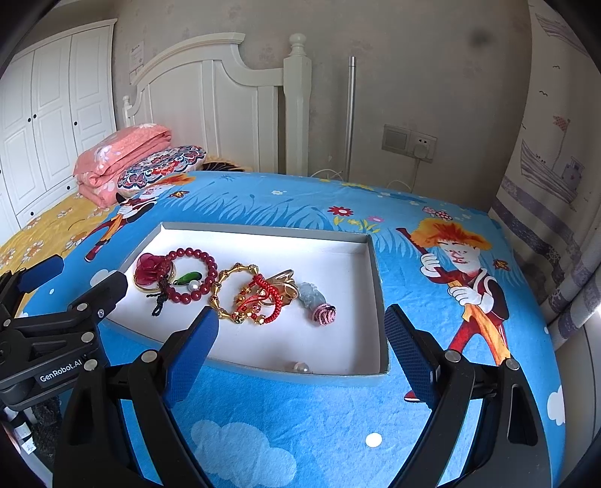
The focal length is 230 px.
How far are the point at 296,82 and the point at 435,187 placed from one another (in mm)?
581

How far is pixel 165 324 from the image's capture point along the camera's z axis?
0.199 metres

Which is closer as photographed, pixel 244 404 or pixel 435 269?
pixel 244 404

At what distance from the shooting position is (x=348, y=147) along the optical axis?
0.663 metres

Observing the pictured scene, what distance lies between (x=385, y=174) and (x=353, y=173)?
4.70 inches

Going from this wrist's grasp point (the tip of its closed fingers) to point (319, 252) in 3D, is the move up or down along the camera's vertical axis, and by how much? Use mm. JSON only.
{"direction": "up", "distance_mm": 32}

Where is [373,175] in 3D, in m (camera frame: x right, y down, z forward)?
(0.248, -0.252, 0.756)

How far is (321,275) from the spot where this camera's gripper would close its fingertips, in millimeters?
130

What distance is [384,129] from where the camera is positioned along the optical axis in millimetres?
649

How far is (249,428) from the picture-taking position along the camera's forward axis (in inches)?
5.22

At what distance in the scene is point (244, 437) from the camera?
0.414 feet

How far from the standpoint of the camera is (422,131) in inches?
23.31

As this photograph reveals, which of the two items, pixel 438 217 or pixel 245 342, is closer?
pixel 245 342

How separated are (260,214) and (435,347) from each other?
33.1 cm

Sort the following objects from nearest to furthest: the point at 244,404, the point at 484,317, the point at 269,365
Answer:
the point at 244,404
the point at 269,365
the point at 484,317

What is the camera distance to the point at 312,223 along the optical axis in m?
0.346

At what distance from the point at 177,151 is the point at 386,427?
989 mm

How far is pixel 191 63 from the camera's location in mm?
734

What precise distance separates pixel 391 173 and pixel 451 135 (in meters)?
0.255

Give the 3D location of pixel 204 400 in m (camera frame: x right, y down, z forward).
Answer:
(-0.079, 0.125, 0.147)

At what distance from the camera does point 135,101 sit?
3.462 ft

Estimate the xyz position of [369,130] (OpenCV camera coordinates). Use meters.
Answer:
(0.222, -0.390, 0.675)

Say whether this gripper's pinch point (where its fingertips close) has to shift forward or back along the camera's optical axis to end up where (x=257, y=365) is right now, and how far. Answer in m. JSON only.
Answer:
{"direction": "forward", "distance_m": 0.046}

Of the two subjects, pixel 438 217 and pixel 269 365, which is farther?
pixel 438 217

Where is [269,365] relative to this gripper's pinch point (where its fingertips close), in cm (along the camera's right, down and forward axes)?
(-2.9, 6.2, 4.7)

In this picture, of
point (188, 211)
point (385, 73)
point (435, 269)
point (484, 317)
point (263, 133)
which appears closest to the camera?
point (484, 317)

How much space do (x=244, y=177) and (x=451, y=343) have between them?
473mm
